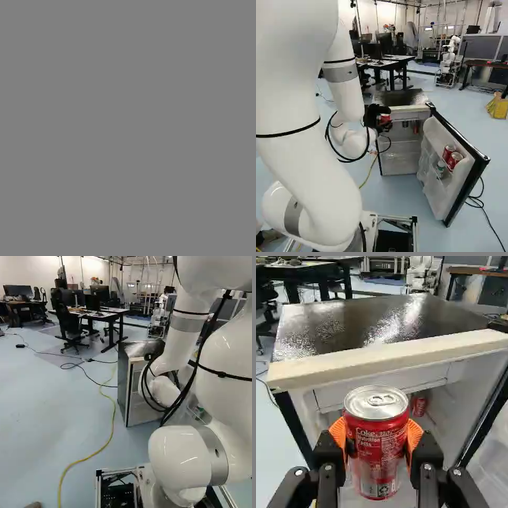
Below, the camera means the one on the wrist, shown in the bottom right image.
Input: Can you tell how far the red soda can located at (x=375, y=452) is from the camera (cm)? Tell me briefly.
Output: About 15.3 cm.
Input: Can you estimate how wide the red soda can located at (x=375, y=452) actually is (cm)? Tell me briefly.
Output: My estimate is 4.4 cm.
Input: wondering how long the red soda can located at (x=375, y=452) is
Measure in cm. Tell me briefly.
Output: I'd put the red soda can located at (x=375, y=452) at 11.3 cm.
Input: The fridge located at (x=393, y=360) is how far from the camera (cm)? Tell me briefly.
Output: The depth is 27.7 cm.
